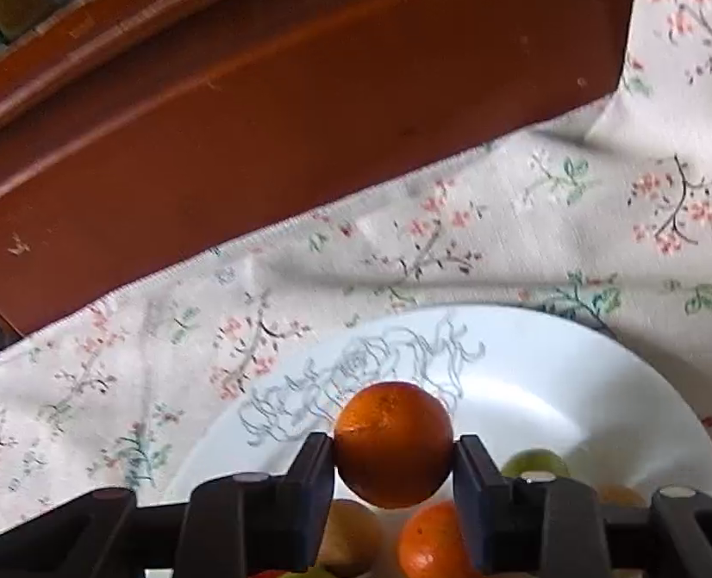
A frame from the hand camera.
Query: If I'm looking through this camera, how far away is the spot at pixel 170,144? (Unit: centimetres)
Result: 29.7 centimeters
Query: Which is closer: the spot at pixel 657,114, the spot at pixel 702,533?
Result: The spot at pixel 702,533
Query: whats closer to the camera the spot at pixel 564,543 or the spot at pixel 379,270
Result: The spot at pixel 564,543
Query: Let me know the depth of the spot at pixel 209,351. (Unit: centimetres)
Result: 30.3 centimeters
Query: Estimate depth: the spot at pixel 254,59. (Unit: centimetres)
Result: 26.8 centimeters
